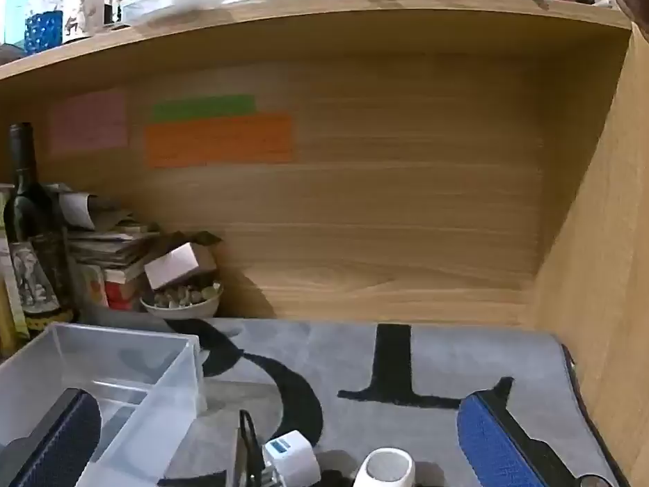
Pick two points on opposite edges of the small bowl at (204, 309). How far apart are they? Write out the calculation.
Physical span ~ 9.3 cm
Edges: (147, 310), (219, 304)
Apparent span = sqrt((219 - 147)**2 + (310 - 304)**2) = 72 px
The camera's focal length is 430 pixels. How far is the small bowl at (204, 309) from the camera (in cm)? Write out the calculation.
Depth = focal length * physical span / apparent span = 430 * 9.3 / 72 = 55.5 cm
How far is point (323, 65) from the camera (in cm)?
48.1
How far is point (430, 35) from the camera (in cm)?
34.0
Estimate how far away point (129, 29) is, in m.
0.302
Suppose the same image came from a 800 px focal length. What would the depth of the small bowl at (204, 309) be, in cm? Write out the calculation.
Depth = focal length * physical span / apparent span = 800 * 9.3 / 72 = 103.3 cm
